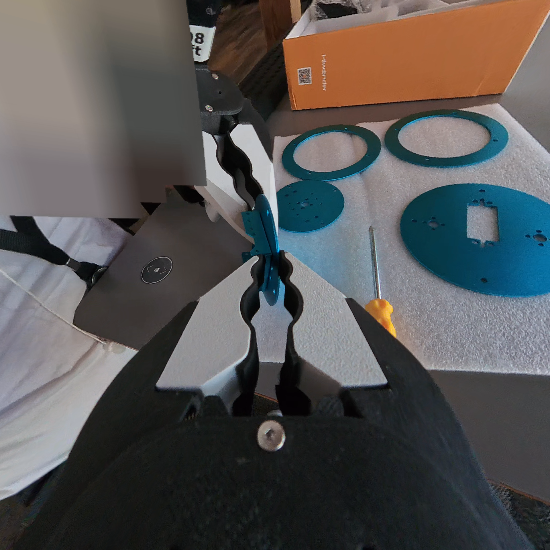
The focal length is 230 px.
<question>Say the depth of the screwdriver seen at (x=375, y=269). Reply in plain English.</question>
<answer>Roughly 18.1 cm.</answer>
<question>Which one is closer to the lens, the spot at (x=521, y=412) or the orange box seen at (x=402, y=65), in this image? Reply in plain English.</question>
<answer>The spot at (x=521, y=412), I think.</answer>
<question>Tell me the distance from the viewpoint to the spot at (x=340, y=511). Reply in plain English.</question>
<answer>4.0 cm from the camera.</answer>
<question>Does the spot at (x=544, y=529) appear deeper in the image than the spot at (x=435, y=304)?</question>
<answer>yes</answer>
